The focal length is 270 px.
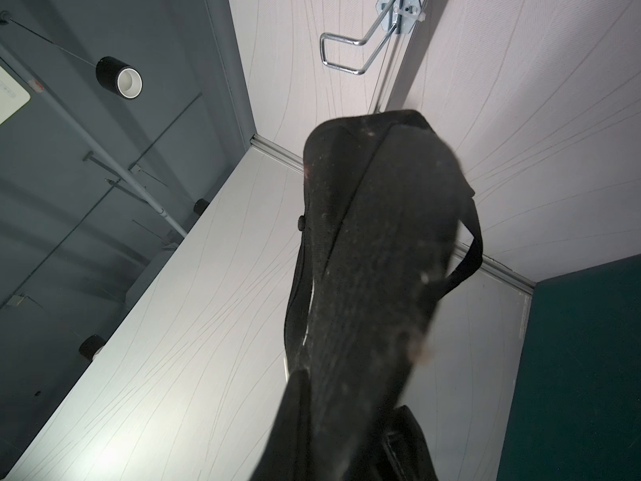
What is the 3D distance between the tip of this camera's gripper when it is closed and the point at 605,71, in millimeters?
544

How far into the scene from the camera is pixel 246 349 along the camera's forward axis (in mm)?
678

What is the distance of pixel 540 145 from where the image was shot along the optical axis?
1.598 feet

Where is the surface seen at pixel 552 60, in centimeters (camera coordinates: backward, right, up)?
(-38.8, 32.7, 23.7)

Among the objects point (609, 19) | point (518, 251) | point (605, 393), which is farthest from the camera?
point (518, 251)

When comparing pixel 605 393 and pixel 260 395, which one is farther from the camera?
pixel 260 395

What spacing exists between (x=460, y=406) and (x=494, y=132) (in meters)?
0.60

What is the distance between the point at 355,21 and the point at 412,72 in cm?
12.8

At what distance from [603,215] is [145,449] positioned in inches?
40.96

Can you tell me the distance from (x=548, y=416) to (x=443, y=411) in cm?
20.4

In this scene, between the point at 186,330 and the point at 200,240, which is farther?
the point at 200,240

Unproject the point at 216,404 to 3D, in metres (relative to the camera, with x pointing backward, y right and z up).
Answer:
(-0.632, -0.246, -0.358)

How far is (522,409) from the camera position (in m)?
0.62

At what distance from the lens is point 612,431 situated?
45.5cm

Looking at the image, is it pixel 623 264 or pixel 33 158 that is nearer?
pixel 623 264

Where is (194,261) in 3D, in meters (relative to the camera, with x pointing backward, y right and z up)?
(-0.739, -0.350, -0.054)

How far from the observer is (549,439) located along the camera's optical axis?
53.9 centimetres

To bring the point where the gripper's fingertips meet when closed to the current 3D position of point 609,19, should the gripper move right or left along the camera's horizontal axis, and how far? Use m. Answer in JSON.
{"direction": "right", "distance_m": 0.352}

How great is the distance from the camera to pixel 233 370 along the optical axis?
65.9 cm

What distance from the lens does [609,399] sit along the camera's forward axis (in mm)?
479

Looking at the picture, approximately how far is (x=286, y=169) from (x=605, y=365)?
833mm

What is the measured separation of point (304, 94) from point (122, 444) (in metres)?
0.83

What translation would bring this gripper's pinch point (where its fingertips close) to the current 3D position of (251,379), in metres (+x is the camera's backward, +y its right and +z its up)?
(-0.561, -0.165, -0.267)

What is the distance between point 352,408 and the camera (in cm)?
6.7

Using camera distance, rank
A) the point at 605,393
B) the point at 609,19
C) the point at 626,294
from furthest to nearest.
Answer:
the point at 626,294 > the point at 605,393 > the point at 609,19

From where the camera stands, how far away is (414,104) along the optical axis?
1.727 ft

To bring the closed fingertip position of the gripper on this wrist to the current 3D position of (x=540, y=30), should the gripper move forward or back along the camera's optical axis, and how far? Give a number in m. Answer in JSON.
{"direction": "forward", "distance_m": 0.271}
